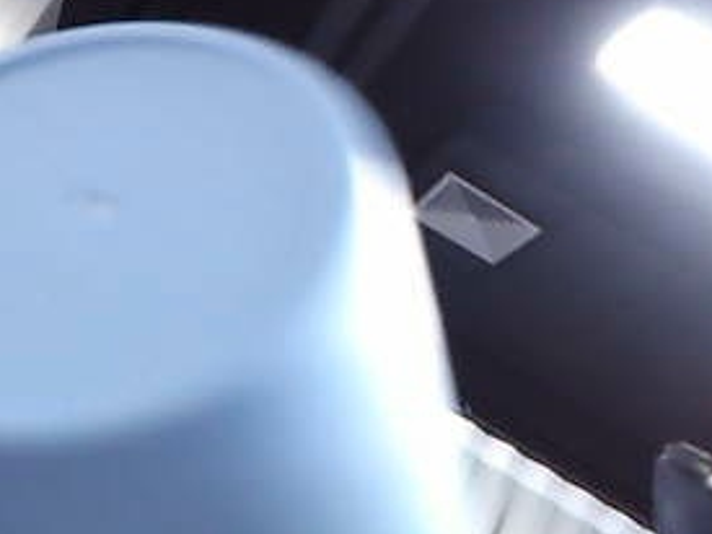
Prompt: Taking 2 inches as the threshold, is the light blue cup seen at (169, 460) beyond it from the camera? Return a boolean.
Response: true

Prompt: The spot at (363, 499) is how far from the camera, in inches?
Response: About 4 inches from the camera.

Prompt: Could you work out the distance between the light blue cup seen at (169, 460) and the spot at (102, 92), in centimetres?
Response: I get 4 centimetres.

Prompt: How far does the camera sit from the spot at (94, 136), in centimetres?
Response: Roughly 11 centimetres.

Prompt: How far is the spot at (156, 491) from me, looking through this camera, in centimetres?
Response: The camera is 9 centimetres from the spot at (156, 491).

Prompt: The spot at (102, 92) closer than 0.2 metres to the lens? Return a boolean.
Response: true

